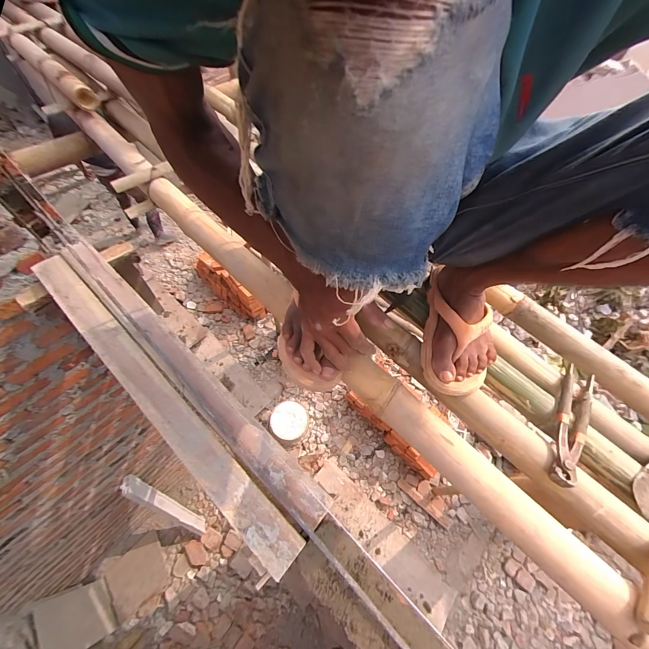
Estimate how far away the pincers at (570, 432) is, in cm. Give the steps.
Edge pixels: (574, 367), (556, 481)
Physical size ≈ 18.3 cm
Size in the image = √((574 - 556)² + (481 - 367)²) = 115 px
Focal length ≈ 300 px
Depth = focal length × physical size / size in the image = 300 × 18.3 / 115 = 47.7 cm
